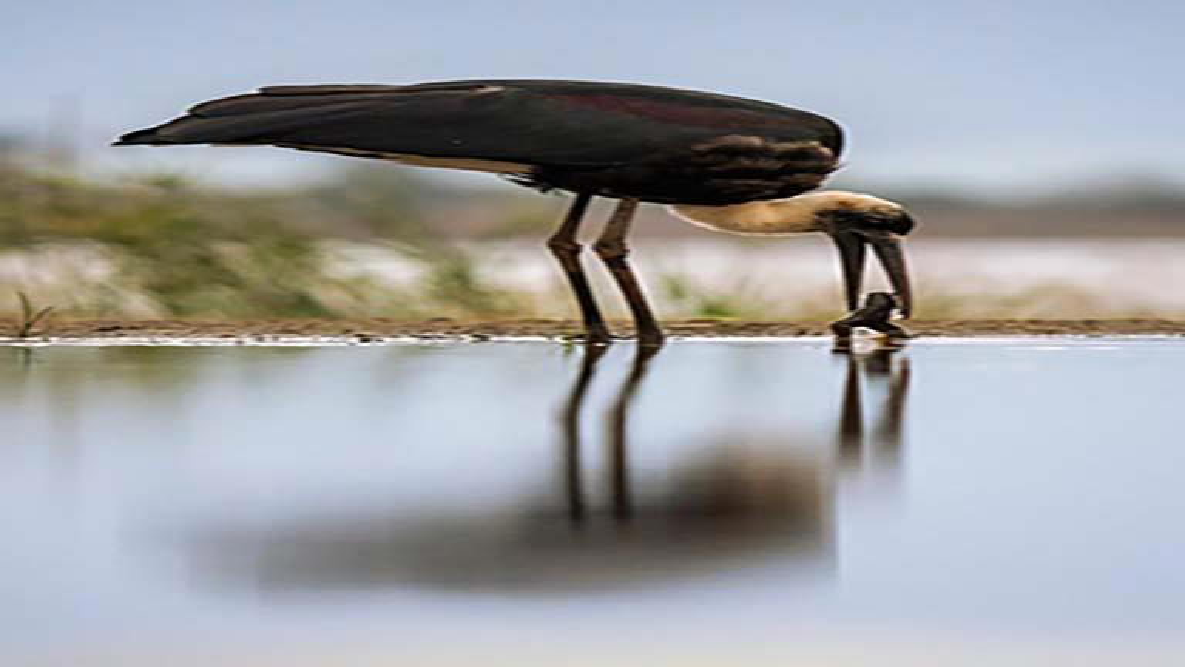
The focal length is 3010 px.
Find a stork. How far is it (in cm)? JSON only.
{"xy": [585, 161], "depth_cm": 249.3}
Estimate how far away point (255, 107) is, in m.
2.427
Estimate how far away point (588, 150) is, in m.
2.489
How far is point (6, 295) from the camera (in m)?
2.987
